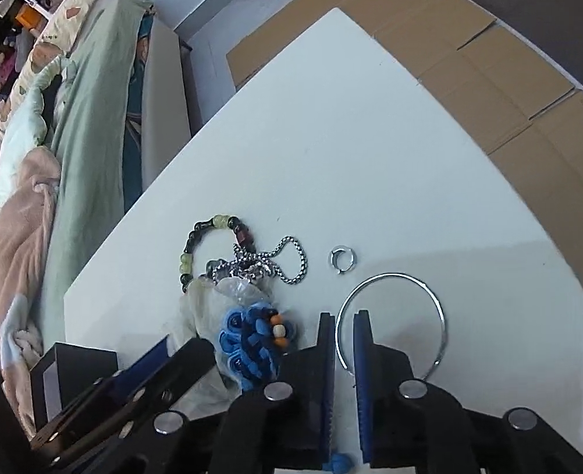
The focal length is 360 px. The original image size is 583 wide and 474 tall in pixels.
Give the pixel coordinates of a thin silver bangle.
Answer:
(438, 308)

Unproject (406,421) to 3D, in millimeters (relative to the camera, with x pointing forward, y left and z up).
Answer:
(72, -26, -44)

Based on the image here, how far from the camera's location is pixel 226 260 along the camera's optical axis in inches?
8.56

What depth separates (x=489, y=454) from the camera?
0.196ft

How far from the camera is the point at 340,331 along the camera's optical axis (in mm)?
158

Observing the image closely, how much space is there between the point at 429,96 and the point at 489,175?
5.4 centimetres

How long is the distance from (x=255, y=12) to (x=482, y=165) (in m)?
1.412

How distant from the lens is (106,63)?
79.3cm

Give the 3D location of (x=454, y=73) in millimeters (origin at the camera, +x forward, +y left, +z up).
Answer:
(637, -334, 346)

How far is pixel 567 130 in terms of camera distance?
0.467 metres

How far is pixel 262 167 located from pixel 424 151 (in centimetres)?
10.3

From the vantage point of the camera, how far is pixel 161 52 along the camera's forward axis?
1.123m

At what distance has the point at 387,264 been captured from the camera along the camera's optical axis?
0.152 meters

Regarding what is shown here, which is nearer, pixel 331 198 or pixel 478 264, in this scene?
pixel 478 264

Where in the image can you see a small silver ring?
(343,260)

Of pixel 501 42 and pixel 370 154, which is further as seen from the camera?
pixel 501 42

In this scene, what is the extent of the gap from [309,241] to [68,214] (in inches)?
19.81

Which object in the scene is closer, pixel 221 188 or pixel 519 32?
pixel 221 188

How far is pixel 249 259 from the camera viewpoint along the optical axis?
0.666 ft
